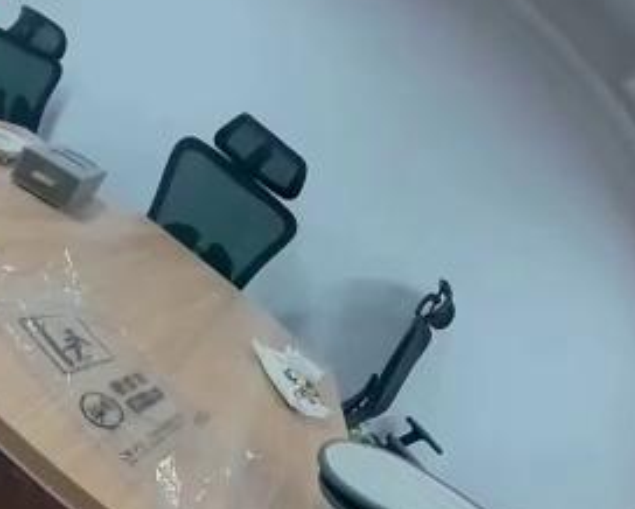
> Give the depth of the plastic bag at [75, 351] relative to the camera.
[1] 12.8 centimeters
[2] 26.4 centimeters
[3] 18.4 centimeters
[2] 26.4 centimeters
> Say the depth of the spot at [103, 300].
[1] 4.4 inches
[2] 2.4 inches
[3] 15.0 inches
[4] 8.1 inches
[3] 15.0 inches
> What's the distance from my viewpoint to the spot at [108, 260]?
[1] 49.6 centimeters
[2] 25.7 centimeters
[1] 49.6 centimeters
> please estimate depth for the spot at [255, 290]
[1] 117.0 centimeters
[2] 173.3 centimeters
[2] 173.3 centimeters
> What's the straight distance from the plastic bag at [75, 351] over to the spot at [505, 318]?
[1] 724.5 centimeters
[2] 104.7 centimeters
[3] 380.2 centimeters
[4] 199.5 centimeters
[4] 199.5 centimeters
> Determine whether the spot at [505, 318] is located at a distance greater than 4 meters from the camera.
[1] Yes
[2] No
[2] No
